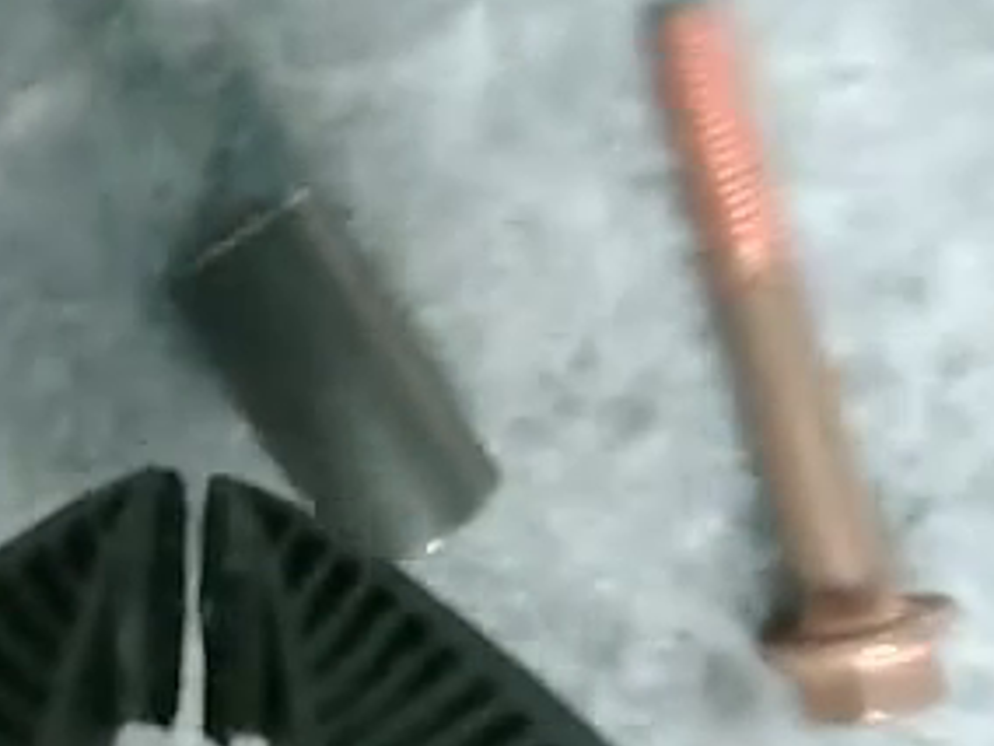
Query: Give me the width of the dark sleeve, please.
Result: 2 centimetres
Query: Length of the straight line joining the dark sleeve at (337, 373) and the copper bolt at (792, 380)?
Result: 5 centimetres
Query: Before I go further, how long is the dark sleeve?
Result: 3 centimetres
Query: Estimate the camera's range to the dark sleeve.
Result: 14 centimetres
